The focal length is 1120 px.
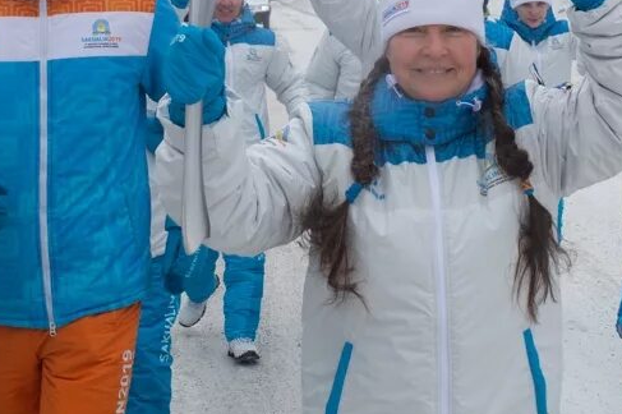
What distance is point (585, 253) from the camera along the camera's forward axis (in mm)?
8284

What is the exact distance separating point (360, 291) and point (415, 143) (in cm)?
36

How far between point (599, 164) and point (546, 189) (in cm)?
15

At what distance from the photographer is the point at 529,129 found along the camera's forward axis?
2655 millimetres

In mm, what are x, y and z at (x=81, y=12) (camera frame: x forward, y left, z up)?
(3218, 654, 558)

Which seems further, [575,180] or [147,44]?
[147,44]

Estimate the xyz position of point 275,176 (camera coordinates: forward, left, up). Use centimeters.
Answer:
(260, 8, 7)

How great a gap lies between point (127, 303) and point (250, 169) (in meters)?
0.97

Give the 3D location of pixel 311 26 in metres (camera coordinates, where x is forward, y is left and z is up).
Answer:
(39.96, 0.00, 6.51)

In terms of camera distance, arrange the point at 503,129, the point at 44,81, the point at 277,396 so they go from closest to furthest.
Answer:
the point at 503,129 < the point at 44,81 < the point at 277,396

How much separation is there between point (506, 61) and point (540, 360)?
415 centimetres

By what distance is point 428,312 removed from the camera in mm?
2521

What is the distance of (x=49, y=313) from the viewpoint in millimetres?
3218

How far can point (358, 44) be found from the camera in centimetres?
417

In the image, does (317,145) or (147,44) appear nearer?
(317,145)

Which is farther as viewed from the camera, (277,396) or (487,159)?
(277,396)

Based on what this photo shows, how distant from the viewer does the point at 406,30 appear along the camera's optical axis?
8.55 feet

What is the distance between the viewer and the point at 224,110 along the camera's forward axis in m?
2.44

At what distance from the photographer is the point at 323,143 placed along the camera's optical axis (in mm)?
2641

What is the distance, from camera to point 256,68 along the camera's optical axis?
261 inches

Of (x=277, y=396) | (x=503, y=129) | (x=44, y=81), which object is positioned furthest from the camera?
(x=277, y=396)

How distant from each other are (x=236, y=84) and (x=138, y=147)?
3312 millimetres

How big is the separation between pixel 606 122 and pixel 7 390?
1866 mm
